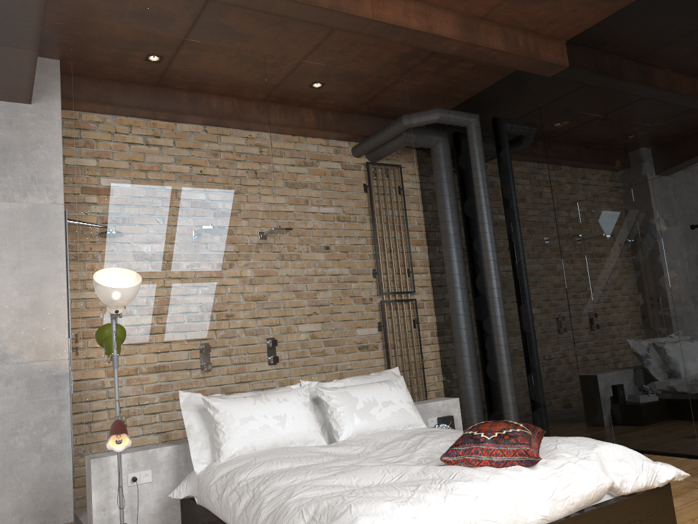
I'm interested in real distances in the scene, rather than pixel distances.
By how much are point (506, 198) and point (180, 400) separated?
3502mm

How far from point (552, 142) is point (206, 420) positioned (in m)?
3.65

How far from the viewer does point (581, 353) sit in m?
5.01

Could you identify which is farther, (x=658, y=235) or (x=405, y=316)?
(x=405, y=316)

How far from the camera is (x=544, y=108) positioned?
531 centimetres

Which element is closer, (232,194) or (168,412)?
(168,412)

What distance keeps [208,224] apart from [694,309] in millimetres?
3470

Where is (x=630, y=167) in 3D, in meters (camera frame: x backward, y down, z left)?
(-4.63, -0.72, -2.15)

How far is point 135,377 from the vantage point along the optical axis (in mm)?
3900

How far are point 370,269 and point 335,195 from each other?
0.67 meters

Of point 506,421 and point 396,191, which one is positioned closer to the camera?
point 506,421

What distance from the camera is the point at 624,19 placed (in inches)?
183

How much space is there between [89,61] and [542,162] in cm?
372

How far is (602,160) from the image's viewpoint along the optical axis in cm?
483

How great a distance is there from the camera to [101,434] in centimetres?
374

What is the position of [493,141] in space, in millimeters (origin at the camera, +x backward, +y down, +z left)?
(-5849, -1164, -1395)

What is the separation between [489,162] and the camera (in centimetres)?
590

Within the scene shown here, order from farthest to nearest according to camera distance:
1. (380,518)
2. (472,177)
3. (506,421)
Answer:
(472,177), (506,421), (380,518)

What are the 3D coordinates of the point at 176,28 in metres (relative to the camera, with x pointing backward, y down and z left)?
(-4.33, -1.67, 1.24)

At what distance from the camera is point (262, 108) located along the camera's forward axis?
15.5ft

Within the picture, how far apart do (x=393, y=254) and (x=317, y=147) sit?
1096mm

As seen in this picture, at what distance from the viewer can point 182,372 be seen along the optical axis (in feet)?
13.3

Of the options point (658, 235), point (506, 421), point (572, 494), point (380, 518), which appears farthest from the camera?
point (658, 235)
